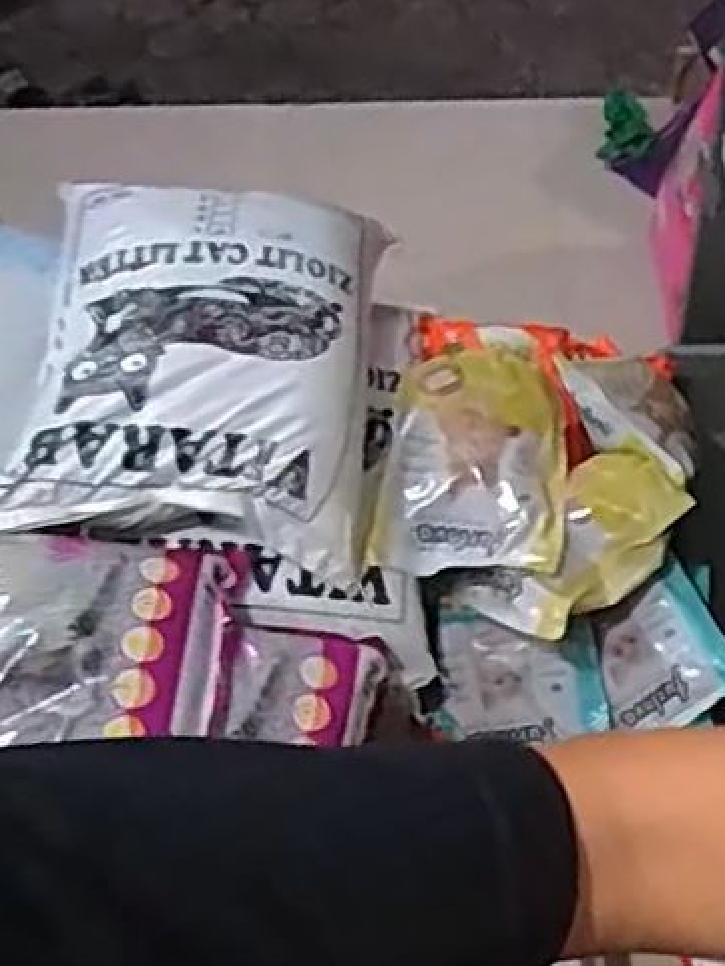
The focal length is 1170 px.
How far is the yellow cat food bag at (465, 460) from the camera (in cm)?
134.8
